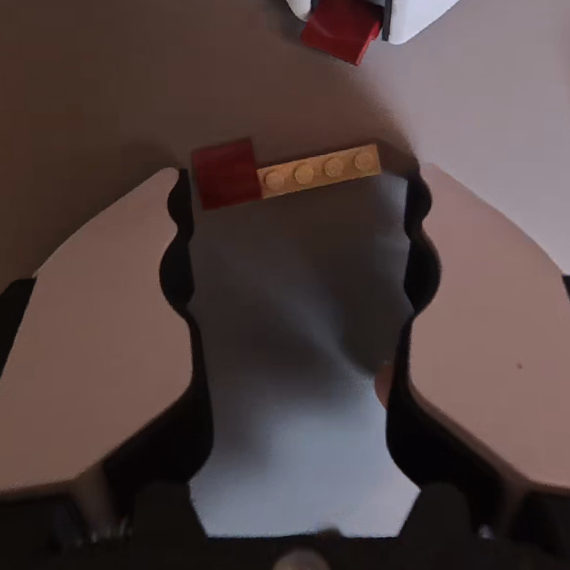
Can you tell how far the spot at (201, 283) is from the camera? ~15.2 cm
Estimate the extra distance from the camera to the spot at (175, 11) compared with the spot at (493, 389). ~6.2 cm
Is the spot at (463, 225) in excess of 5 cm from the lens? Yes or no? yes
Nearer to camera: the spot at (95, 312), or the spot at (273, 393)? the spot at (95, 312)
